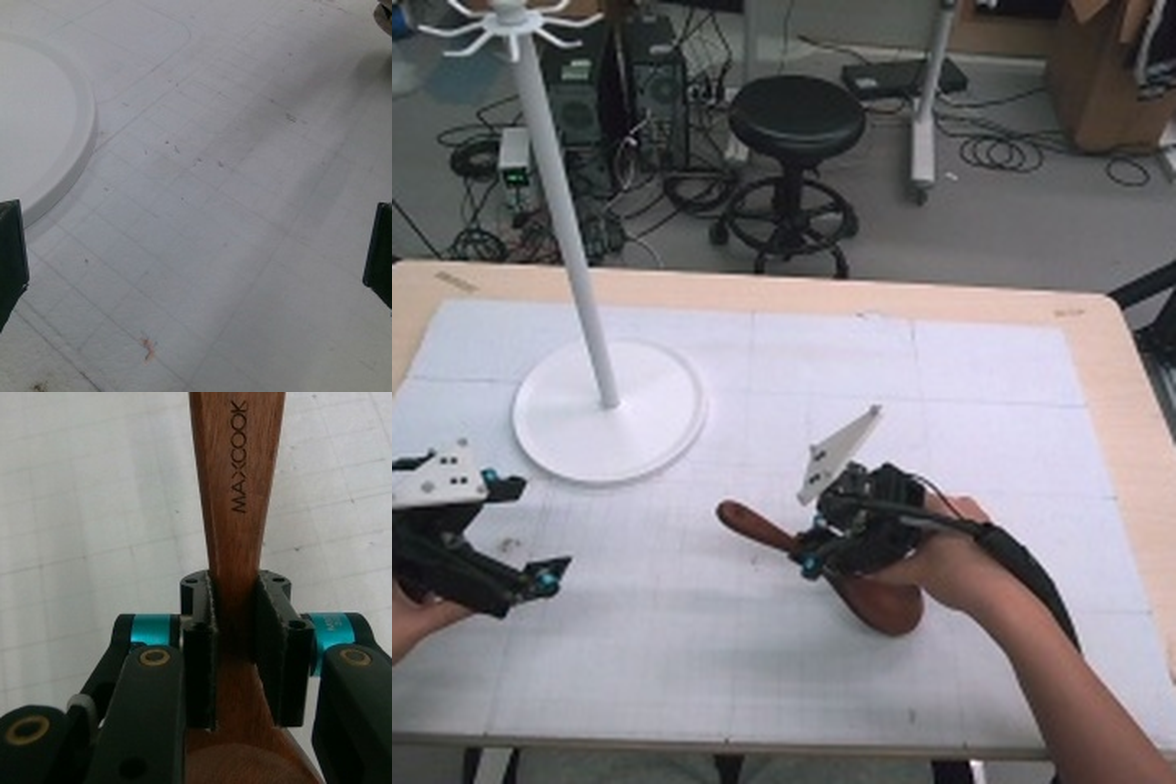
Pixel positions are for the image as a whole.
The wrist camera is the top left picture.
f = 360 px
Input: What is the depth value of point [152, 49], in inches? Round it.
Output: 12 in
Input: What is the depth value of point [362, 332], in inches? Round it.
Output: 7 in
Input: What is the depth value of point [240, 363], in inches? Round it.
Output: 6 in
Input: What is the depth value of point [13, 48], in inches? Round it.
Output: 10 in
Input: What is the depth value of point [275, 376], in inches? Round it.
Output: 6 in
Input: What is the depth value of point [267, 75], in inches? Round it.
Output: 12 in
